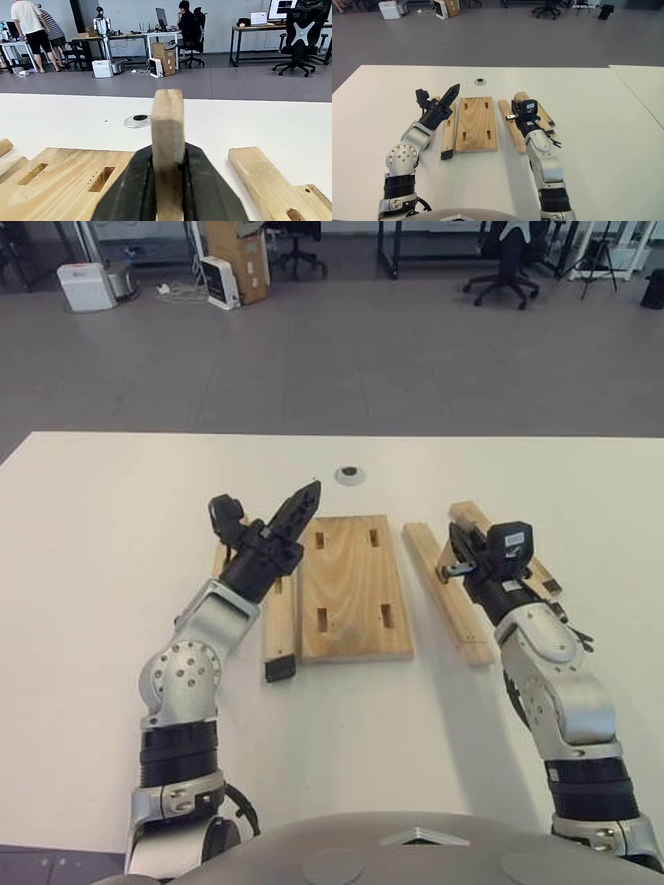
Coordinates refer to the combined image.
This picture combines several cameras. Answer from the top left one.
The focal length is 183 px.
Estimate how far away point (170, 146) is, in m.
0.071
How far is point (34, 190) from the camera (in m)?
0.172
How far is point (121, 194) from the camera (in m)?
0.061
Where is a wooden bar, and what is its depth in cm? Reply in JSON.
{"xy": [167, 119], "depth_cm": 6.8}
